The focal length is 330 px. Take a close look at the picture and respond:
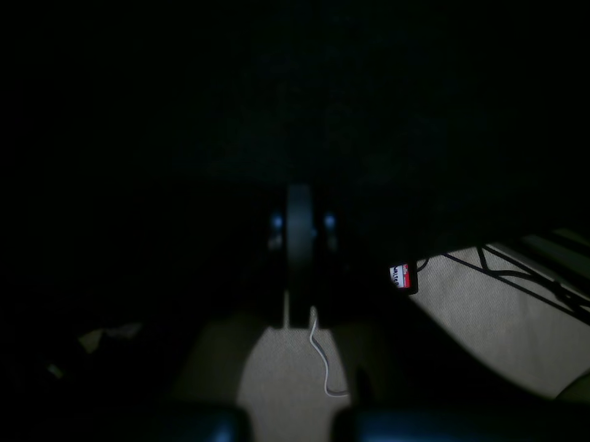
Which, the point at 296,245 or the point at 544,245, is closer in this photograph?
the point at 296,245

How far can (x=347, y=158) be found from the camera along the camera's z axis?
123 millimetres

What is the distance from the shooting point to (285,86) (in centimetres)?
11.3

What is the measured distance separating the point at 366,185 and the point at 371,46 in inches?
1.86

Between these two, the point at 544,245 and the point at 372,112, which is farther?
the point at 544,245

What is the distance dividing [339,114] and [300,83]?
0.056 ft

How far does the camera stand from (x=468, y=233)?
0.450 feet

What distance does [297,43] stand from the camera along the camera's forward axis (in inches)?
4.29

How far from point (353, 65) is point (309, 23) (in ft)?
0.064

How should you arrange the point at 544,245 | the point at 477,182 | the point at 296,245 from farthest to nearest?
the point at 544,245 → the point at 477,182 → the point at 296,245

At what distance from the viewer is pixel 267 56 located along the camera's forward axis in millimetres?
109

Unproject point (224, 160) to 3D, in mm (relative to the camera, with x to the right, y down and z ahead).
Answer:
(-25, -22, 119)

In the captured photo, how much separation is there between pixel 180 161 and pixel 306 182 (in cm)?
4.6

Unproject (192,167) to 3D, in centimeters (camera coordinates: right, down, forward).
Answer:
(-3.7, -1.9, 11.9)

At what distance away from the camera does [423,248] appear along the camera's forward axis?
0.451ft

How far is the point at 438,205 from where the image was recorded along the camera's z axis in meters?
0.132

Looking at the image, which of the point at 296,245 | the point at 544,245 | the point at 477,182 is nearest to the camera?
the point at 296,245

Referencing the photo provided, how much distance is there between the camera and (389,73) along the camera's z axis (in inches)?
4.52

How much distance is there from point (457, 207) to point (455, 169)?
15mm

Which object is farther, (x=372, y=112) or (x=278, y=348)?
(x=278, y=348)

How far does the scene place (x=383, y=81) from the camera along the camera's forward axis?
11.6 centimetres

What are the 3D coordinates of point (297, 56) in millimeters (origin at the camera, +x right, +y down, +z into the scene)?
(1, -54, 110)
